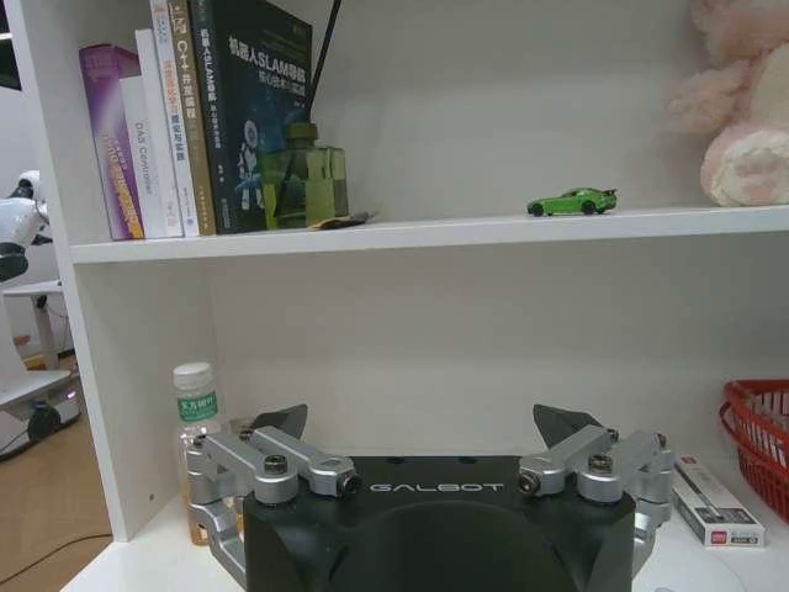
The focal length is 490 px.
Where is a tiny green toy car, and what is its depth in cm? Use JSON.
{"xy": [572, 201], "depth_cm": 44.7}
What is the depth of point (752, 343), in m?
0.62
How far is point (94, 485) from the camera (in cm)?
205.6
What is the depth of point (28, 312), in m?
3.48
